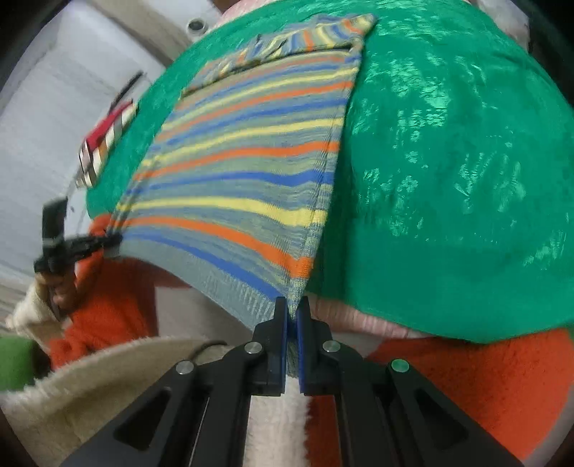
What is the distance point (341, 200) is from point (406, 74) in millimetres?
164

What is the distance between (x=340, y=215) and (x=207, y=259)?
110 mm

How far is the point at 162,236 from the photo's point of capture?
205mm

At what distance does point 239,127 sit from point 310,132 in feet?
0.294

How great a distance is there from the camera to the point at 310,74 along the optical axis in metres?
0.168

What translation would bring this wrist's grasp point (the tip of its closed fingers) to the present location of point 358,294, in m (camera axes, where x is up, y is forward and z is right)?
(-0.002, 0.030, 0.052)

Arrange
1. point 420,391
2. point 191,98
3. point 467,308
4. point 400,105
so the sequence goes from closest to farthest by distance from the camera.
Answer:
point 420,391 < point 467,308 < point 400,105 < point 191,98

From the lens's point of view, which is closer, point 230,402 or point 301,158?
point 230,402

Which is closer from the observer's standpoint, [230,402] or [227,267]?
[230,402]

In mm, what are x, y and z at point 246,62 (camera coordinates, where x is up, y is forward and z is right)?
(286, 251, -67)

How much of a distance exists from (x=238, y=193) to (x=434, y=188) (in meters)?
0.152

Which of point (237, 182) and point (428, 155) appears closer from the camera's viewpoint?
point (428, 155)

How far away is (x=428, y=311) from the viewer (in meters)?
0.127

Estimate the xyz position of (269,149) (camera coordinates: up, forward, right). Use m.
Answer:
(0.078, 0.168, -0.017)

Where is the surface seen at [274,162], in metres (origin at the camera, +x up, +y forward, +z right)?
(0.063, 0.160, -0.011)

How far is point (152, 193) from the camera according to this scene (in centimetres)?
25.0

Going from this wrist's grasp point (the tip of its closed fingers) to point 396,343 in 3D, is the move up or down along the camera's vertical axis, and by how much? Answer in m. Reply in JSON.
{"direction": "down", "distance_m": 0.039}

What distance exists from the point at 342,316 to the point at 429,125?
6.89 inches

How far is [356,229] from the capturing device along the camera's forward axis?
0.162 meters

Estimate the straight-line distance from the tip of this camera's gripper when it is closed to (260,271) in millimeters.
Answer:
28

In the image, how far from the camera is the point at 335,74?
154 millimetres

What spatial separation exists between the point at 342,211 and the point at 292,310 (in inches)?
3.78

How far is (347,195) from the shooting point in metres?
0.166

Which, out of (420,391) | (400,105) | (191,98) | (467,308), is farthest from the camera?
(191,98)

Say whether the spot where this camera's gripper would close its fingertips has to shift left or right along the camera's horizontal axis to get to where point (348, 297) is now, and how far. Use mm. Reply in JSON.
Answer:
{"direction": "right", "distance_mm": 45}

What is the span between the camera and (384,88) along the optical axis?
157mm

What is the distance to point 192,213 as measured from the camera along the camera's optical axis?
0.191 metres
